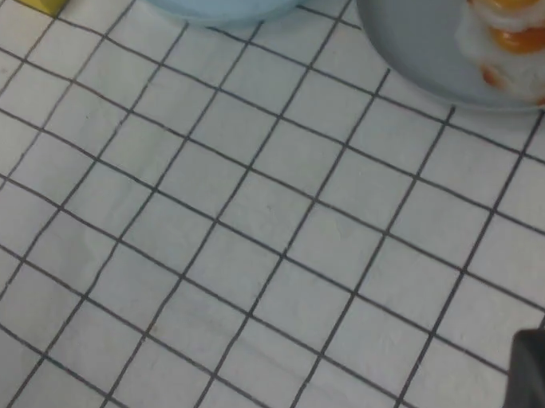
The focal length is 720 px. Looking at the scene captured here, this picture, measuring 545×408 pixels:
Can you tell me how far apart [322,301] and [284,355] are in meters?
0.038

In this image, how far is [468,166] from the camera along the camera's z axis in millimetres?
433

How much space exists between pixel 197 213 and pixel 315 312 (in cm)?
9.9

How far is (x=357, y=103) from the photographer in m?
0.463

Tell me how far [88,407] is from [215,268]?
109 mm

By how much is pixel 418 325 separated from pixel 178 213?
0.163m

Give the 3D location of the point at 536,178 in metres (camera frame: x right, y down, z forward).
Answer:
(0.154, -0.015, 0.423)

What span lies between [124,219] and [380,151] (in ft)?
0.550

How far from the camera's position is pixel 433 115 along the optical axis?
1.479ft

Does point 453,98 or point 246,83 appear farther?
point 246,83

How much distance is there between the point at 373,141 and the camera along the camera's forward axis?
0.451m

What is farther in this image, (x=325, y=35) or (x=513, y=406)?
(x=325, y=35)

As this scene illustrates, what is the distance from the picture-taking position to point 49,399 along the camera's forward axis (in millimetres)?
426

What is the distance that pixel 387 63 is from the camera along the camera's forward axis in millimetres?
445

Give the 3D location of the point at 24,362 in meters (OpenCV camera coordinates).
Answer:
(-0.150, 0.096, 0.438)

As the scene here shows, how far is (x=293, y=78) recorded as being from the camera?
18.87 inches

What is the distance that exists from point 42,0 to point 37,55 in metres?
0.039

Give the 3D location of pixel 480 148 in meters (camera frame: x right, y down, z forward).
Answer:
(0.125, -0.033, 0.436)

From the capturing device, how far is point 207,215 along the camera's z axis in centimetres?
45.3

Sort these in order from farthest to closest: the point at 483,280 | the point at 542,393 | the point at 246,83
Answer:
the point at 246,83, the point at 483,280, the point at 542,393

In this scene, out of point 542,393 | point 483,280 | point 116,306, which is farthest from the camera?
point 116,306

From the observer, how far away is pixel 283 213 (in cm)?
44.4

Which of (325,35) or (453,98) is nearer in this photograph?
(453,98)
